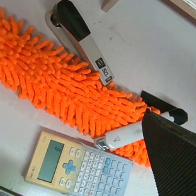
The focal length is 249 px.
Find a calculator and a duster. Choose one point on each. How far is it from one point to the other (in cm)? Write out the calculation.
Calculator: at (80, 167), depth ≈ 37.6 cm
Duster: at (30, 64), depth ≈ 35.3 cm
Gap across the image ≈ 17.1 cm
Depth gap = 37.6 - 35.3 = 2.3 cm
Straight-line distance = √(gap across the image² + depth gap²) = √(17.1² + 2.3²) = 17.3 cm
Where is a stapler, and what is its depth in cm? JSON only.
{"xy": [80, 39], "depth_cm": 36.5}
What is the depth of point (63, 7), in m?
0.354
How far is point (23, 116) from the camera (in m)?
0.379
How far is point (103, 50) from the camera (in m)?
0.430
